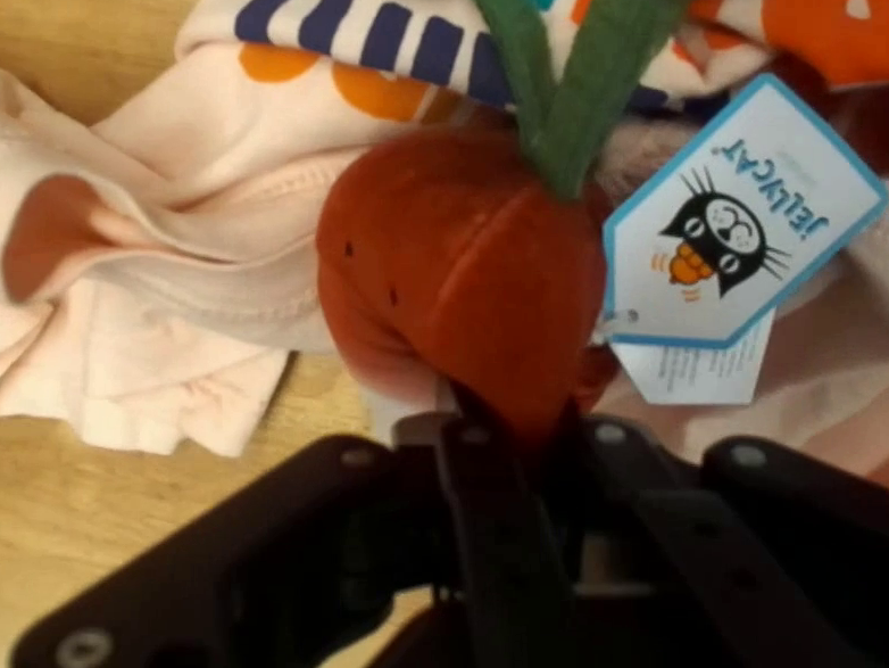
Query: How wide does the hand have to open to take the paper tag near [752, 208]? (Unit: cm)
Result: That'd be about 3.4 cm.
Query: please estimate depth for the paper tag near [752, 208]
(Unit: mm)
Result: 153 mm, roughly.
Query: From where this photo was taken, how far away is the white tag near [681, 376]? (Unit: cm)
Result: Approximately 16.6 cm.
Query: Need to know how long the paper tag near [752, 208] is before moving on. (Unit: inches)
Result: About 2.1 in, I think.
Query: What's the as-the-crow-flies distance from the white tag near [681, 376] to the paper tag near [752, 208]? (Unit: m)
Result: ~0.036 m
